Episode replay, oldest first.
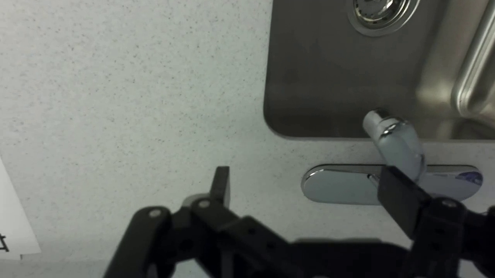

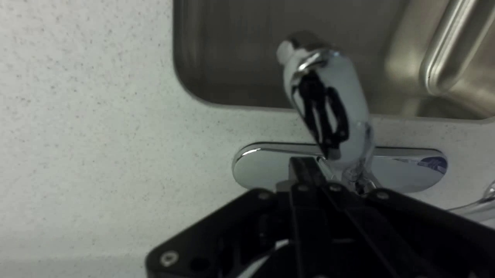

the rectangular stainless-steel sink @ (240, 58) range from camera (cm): 38.2
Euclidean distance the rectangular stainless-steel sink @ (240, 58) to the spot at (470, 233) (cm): 33.0
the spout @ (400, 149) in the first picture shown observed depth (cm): 18.9
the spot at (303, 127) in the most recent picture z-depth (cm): 29.0
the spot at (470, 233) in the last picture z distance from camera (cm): 9.7
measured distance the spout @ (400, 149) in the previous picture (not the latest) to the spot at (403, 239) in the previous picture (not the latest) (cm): 34.3
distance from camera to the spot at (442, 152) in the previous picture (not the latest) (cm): 37.5
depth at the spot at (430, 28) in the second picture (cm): 39.9
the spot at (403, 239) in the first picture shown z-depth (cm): 45.7
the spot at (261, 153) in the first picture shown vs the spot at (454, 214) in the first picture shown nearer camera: spot at (454, 214) in the first picture shown
